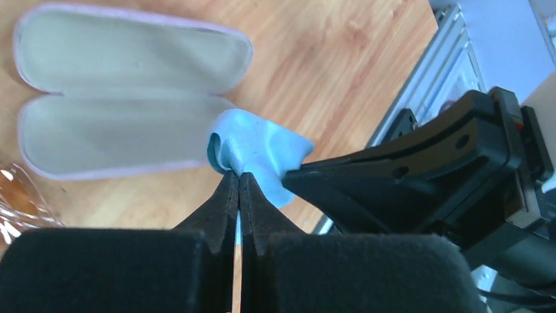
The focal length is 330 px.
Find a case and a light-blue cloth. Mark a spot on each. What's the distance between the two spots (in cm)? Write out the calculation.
Case: pixel (132, 69), depth ≈ 24.7 cm
Light-blue cloth: pixel (243, 150), depth ≈ 14.9 cm
Difference in the image plane ≈ 10.1 cm
Depth difference = 24.7 - 14.9 = 9.8 cm
Total distance = sqrt(difference in the image plane^2 + depth difference^2) = sqrt(10.1^2 + 9.8^2) = 14.1 cm
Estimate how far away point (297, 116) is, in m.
0.35
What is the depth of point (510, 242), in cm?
13.6
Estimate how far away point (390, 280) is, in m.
0.03
